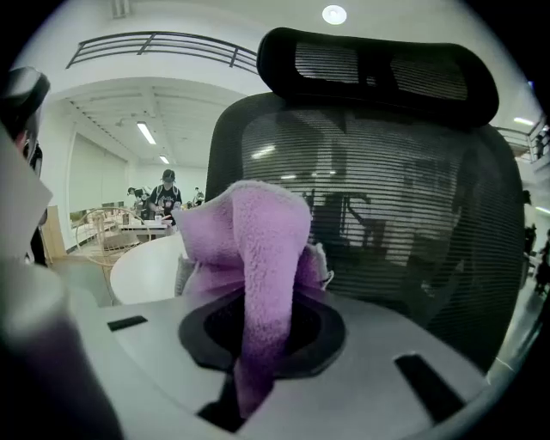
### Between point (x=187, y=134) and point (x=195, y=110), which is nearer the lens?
point (x=195, y=110)

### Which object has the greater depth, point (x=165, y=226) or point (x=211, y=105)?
point (x=211, y=105)

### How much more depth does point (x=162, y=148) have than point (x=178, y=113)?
1.37 m

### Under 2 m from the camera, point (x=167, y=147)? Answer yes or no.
no

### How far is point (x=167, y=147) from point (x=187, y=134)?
1.27 m

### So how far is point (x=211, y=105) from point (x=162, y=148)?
2.82 m

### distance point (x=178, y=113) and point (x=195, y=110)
0.39 m

